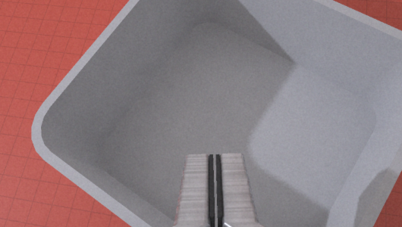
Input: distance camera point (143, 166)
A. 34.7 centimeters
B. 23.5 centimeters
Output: B
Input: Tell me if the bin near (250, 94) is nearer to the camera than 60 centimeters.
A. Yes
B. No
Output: A
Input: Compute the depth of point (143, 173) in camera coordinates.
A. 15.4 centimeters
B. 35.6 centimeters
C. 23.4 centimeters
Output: C
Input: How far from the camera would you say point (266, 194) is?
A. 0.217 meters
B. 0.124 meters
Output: A
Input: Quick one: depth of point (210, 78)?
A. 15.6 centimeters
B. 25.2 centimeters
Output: B
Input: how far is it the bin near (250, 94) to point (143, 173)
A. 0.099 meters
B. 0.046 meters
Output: A
